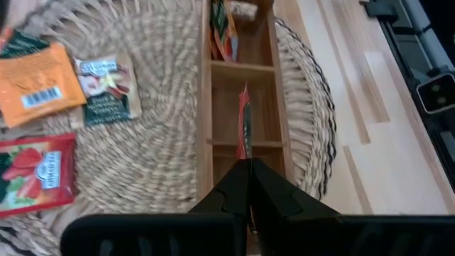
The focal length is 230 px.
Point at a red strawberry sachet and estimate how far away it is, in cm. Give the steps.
Location: (37, 158)
Edges: (37, 138), (37, 209)
Size in the image = 209 - 138 = 71 px
Physical size ≈ 6.3 cm
Distance = focal length · physical size / size in the image = 230 · 6.3 / 71 = 20.4 cm
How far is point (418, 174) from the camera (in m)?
0.291
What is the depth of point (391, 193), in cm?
27.3
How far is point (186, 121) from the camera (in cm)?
24.3
